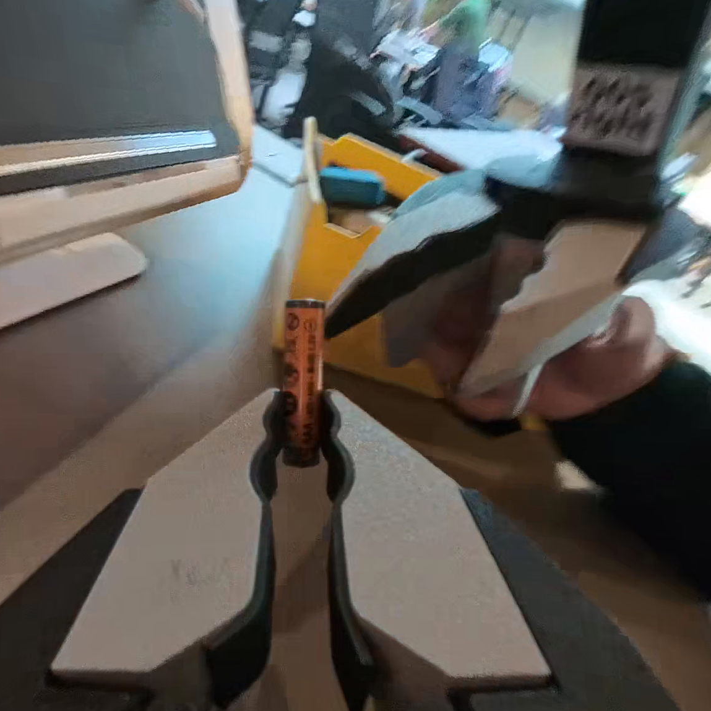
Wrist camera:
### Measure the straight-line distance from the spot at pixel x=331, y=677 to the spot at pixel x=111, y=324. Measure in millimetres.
229 mm

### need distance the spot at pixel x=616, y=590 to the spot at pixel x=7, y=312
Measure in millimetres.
I get 377 mm.

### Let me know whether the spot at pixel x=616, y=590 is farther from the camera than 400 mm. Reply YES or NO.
NO

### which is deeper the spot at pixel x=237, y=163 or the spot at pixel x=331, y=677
My answer is the spot at pixel x=237, y=163.

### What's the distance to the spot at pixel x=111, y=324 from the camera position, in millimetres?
The depth is 290 mm.

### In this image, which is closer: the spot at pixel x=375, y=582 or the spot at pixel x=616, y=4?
The spot at pixel x=375, y=582 is closer to the camera.

